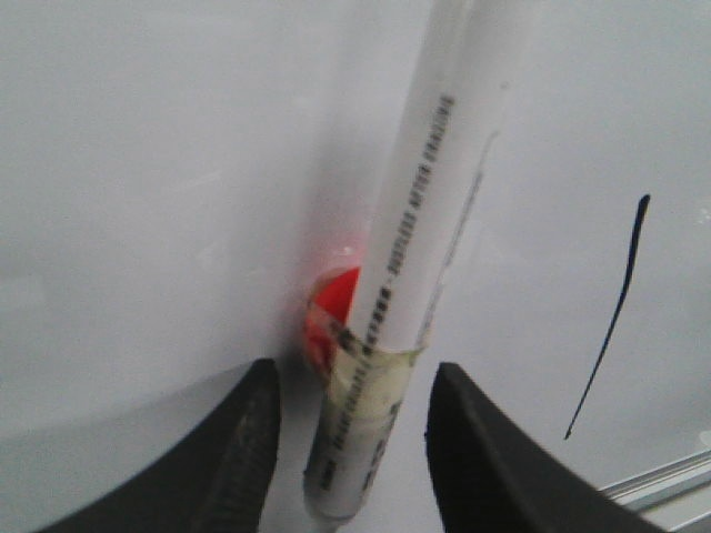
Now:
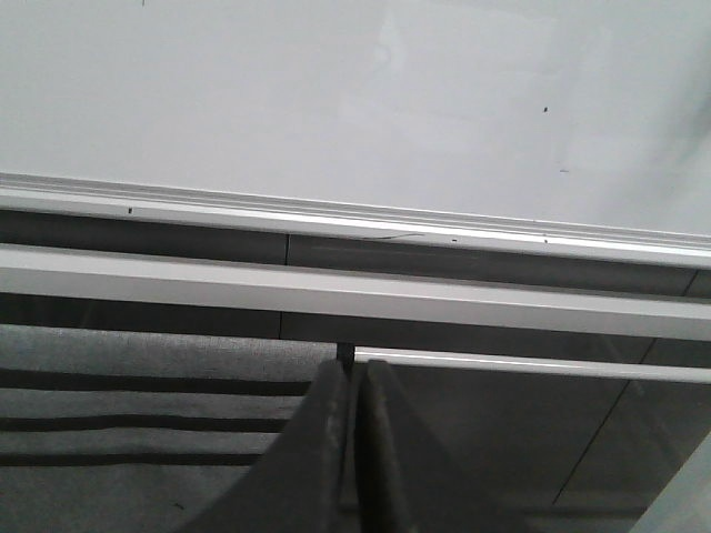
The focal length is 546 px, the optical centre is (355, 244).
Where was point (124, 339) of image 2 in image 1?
out of view
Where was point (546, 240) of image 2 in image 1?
out of view
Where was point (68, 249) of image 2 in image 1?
out of view
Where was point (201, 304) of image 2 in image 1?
out of view
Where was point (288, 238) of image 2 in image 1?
out of view
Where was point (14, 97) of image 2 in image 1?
out of view
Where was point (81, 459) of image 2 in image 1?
out of view
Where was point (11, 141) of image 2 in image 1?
out of view
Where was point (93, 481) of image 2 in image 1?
out of view
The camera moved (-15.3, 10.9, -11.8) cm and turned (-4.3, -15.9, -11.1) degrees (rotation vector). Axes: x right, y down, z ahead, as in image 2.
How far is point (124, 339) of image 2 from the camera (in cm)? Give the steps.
Match in image 1: out of view, so can't triangulate
Depth ≈ 35.2 cm
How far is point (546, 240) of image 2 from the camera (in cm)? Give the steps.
Match in image 1: out of view, so can't triangulate
Depth ≈ 30.4 cm
